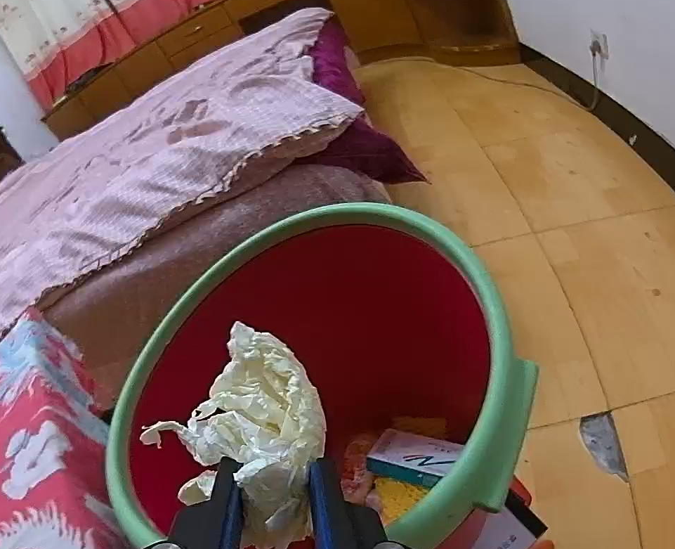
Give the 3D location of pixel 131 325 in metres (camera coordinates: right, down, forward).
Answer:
(-0.355, 0.079, 0.691)

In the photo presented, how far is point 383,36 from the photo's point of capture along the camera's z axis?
2.364 meters

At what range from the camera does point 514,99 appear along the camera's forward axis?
1.582 meters

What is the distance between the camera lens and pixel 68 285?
667 millimetres

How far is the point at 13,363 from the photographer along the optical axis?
33.3 cm

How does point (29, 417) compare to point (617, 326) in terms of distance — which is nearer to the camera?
point (29, 417)

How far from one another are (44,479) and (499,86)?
2.017 metres

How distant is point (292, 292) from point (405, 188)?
42.04 inches

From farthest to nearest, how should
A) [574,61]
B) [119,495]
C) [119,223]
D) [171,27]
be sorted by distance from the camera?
[171,27] > [574,61] > [119,223] > [119,495]

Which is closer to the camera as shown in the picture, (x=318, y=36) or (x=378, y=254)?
(x=378, y=254)

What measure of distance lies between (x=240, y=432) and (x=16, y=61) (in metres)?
3.856

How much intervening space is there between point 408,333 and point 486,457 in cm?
18.3

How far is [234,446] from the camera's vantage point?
10.9cm

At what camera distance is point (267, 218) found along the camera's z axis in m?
0.597

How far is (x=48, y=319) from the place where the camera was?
0.687 meters

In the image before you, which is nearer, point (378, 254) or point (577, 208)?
point (378, 254)

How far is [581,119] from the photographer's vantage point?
1333 millimetres

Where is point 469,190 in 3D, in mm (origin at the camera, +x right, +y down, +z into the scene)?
(385, -254, 1217)

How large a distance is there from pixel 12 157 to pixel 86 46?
1.001 m

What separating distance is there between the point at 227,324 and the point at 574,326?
0.720 metres

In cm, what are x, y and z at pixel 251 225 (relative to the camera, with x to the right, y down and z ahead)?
(-11.9, -6.9, 60.0)

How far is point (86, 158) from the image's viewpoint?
4.650 ft

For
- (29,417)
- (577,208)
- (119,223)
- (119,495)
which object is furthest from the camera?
(577,208)
